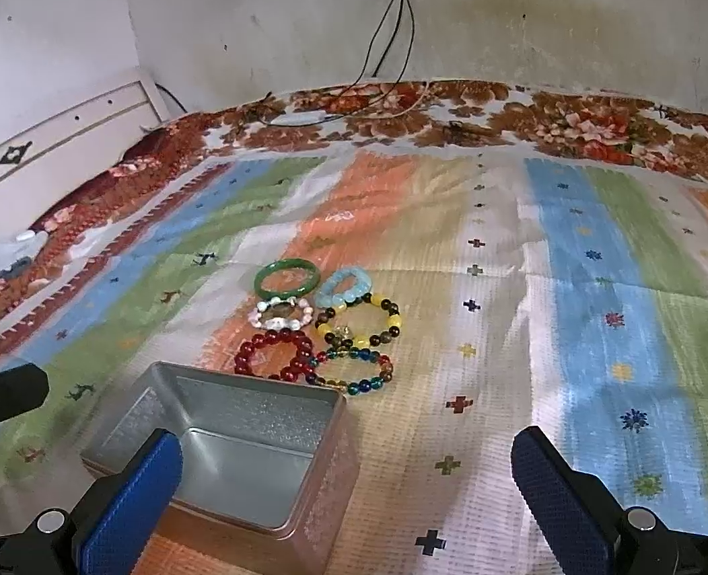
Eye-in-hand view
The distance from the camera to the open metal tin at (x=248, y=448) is 10.6 in.
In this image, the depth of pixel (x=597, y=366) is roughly 11.6 in.
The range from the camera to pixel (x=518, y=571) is 6.8 in.
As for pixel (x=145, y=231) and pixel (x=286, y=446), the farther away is pixel (x=145, y=231).
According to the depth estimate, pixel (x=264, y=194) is 26.9 in from the camera.
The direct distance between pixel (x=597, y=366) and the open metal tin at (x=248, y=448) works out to 11.1 in.
